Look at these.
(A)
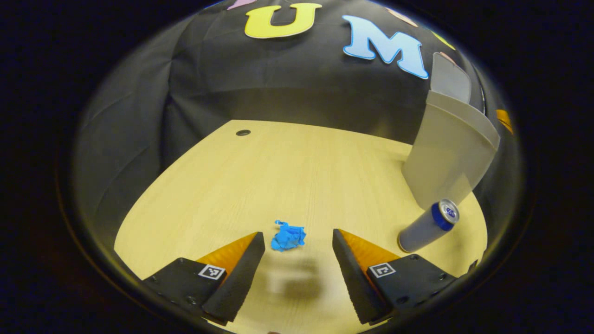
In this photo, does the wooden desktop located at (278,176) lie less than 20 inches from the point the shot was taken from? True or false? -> True.
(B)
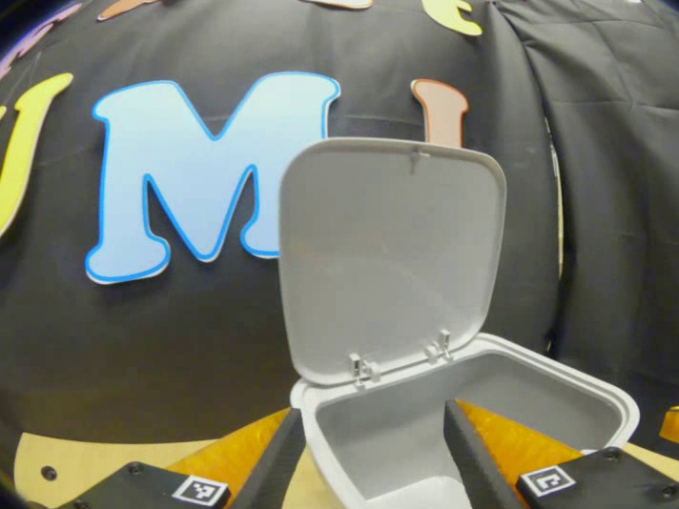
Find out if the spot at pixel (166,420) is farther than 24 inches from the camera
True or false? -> False.
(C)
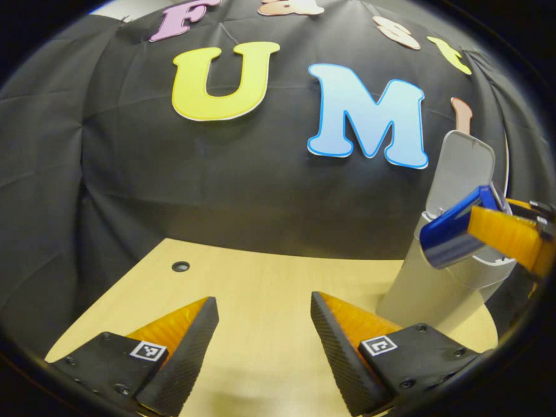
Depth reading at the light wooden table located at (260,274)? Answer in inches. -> 22.9 inches.
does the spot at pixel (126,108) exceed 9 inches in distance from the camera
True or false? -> True.
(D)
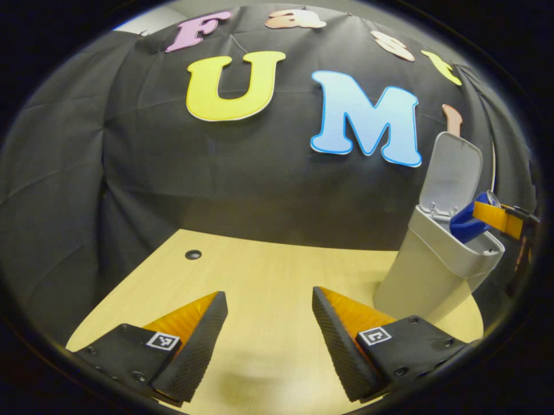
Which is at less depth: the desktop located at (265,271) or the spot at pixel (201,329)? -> The spot at pixel (201,329).
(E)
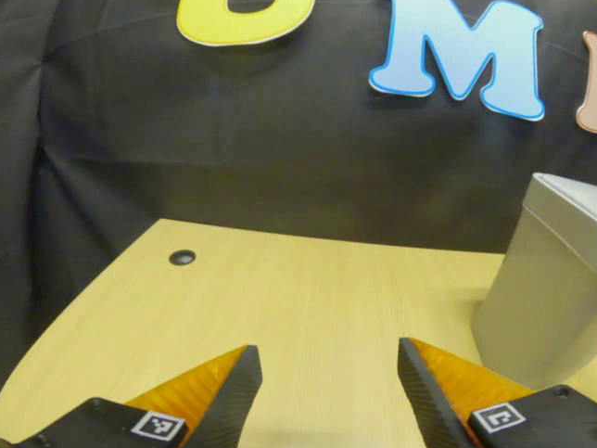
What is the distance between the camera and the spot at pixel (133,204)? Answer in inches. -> 27.0 inches.
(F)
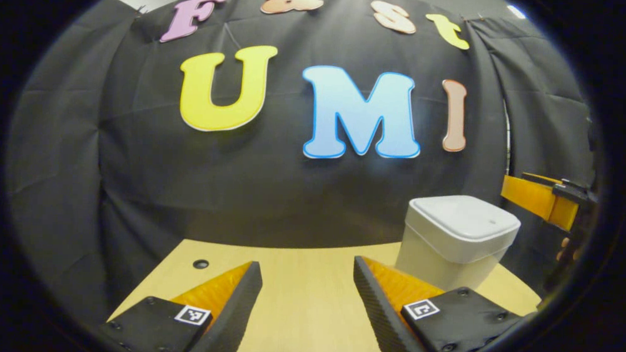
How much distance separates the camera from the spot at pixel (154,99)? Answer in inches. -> 19.2 inches.
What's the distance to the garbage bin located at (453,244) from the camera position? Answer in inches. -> 9.2 inches.
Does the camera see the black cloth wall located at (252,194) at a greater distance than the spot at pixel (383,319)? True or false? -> True.
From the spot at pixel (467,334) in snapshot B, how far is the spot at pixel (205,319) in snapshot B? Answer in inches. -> 13.8 inches.
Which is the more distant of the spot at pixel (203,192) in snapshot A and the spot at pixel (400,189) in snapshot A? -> The spot at pixel (400,189) in snapshot A.
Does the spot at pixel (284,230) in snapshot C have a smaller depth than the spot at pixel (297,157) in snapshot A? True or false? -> False.
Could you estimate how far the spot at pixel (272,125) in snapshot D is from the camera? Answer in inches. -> 19.5 inches.
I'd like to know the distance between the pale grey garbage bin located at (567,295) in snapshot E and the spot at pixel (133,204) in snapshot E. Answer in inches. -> 34.3 inches.
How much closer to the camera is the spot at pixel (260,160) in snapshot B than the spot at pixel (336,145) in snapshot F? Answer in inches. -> 7.0 inches.
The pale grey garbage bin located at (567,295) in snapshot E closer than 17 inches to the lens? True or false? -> True.
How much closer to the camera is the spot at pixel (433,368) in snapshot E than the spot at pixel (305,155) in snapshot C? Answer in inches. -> 16.7 inches.
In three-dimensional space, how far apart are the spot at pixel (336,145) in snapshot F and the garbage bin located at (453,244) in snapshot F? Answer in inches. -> 17.6 inches.
